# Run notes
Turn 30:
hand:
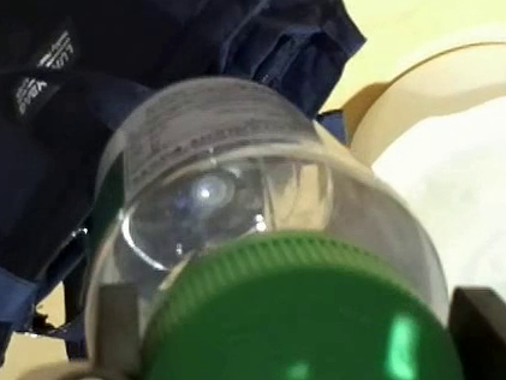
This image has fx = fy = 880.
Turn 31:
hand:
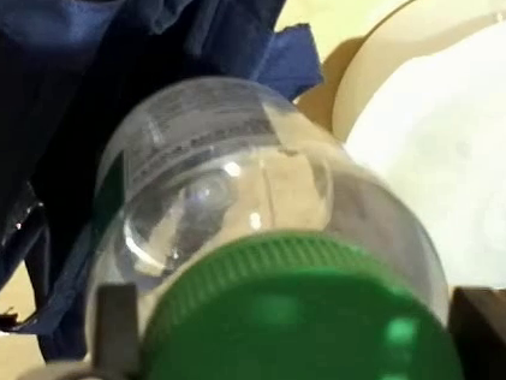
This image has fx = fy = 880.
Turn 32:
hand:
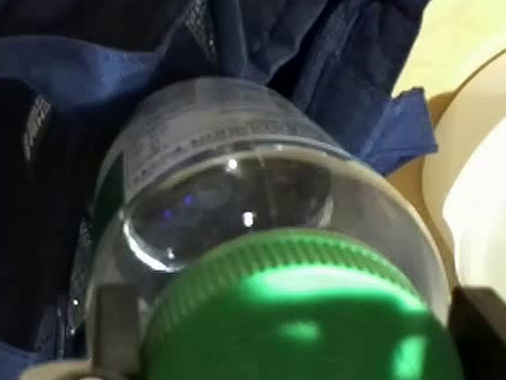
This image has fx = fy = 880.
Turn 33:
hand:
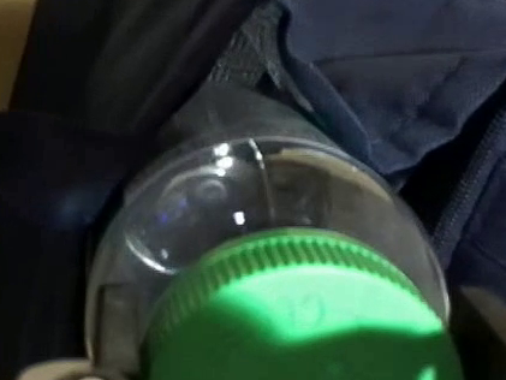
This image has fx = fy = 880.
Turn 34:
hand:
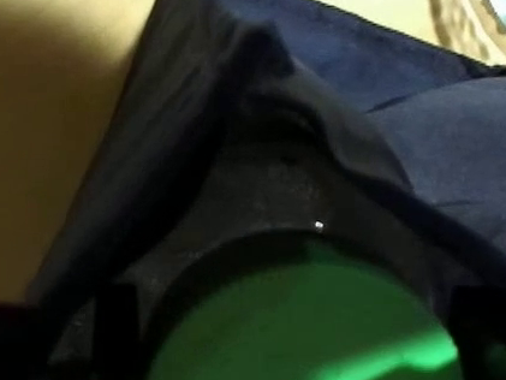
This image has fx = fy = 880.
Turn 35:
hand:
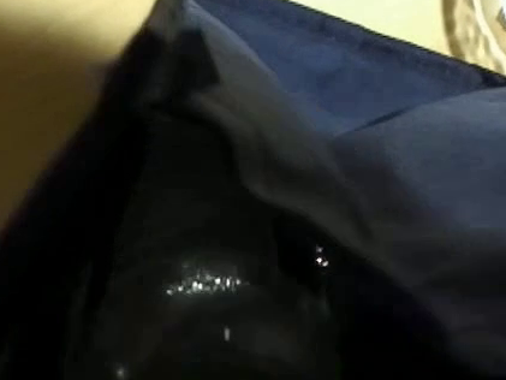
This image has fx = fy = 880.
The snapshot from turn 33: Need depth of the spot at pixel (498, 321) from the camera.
approx. 15.2 cm

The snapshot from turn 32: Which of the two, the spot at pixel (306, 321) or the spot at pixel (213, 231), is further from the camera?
the spot at pixel (213, 231)

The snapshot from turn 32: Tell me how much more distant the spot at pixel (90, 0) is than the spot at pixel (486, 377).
approx. 19.5 cm

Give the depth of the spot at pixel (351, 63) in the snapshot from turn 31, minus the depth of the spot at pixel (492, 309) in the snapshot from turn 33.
51.4 cm

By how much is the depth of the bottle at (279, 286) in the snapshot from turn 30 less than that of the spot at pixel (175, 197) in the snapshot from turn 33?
3.5 cm

